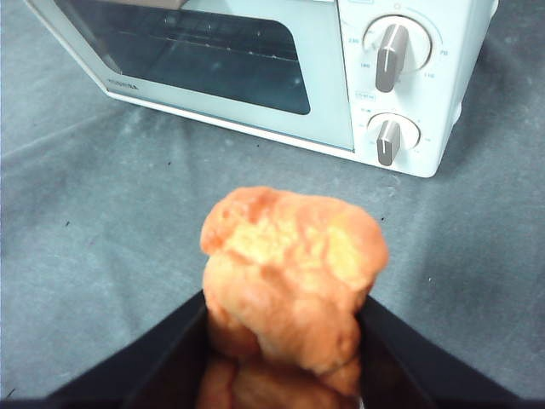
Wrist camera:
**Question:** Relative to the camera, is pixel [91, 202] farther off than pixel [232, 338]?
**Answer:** Yes.

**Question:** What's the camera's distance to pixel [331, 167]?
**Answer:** 0.363 metres.

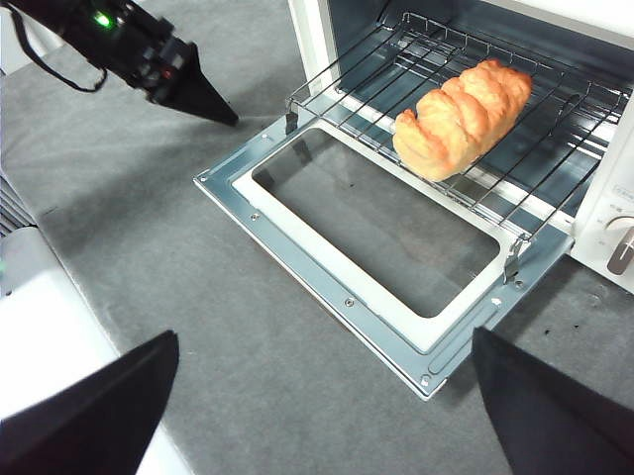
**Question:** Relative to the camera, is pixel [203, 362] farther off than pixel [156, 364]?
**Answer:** Yes.

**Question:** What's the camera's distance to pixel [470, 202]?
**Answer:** 0.381 metres.

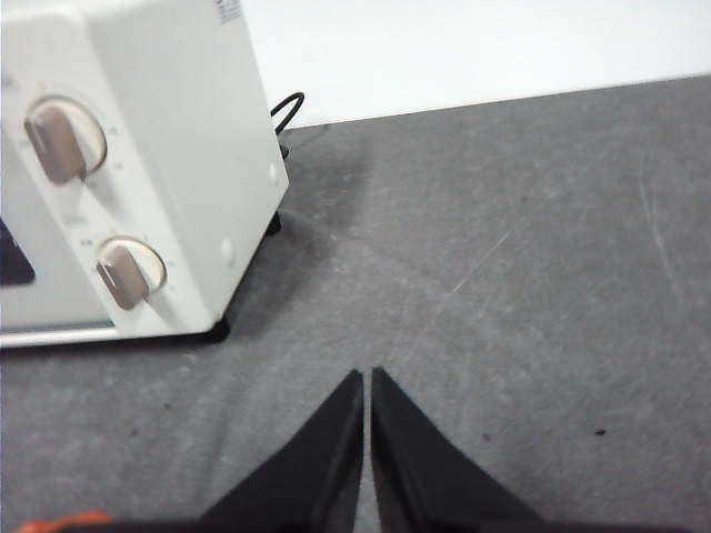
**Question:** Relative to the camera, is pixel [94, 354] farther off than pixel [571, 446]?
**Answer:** Yes.

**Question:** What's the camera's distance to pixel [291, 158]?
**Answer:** 0.610 metres.

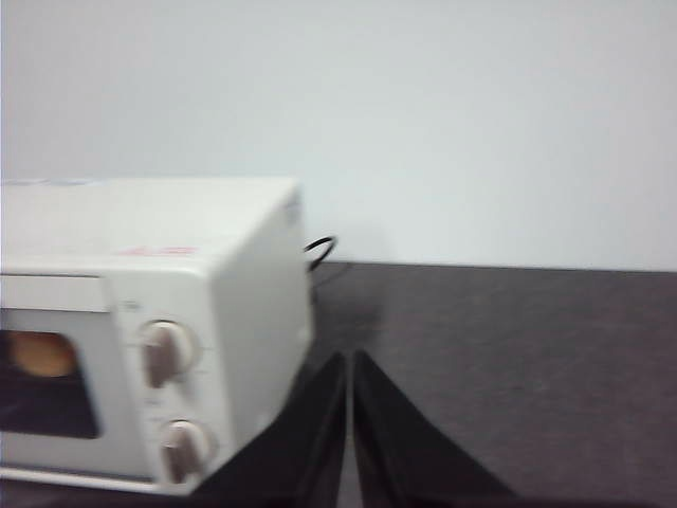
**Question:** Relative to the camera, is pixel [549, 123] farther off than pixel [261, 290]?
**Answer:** Yes.

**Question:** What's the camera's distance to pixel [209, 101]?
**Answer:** 0.689 metres.

